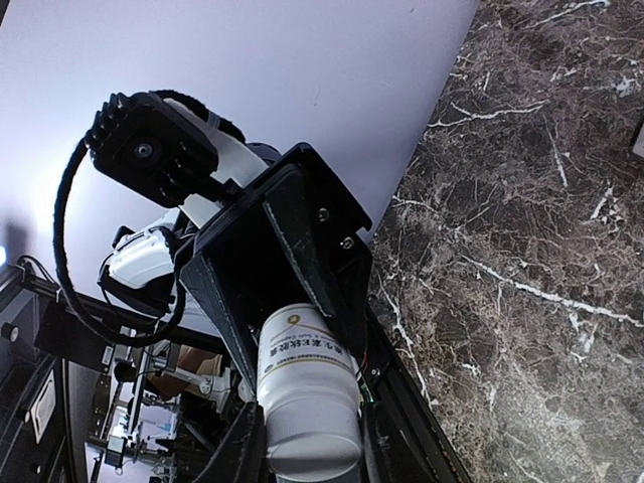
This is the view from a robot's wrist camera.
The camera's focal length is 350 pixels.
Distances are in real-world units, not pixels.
What is the direct line distance between pixel x=464, y=246 and pixel x=145, y=214? Reply in plain English.
Answer: I'd say 23.2 in.
Measure the straight-line distance from pixel x=378, y=253 to pixel x=544, y=126. Reply in plain English.
Answer: 15.2 in
What depth would a depth sensor at the camera report for pixel x=145, y=214? Reply in plain English.
Answer: It's 25.5 in away.
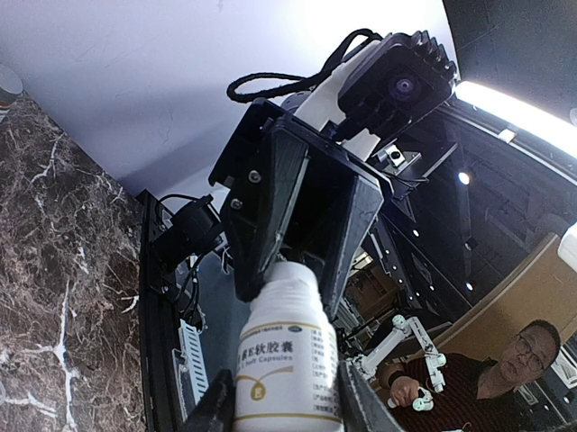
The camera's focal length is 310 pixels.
What is the direct line distance between pixel x=174, y=292 and pixel x=520, y=82? Reply in plain English.
Answer: I'd say 120.7 in.
Measure the straight-line distance from pixel x=333, y=166 to pixel x=272, y=238. Reply in plain English.
Answer: 2.4 in
What depth would a depth sensor at the camera report for pixel x=272, y=238? Reply in plain English.
Answer: It's 4.8 in away.
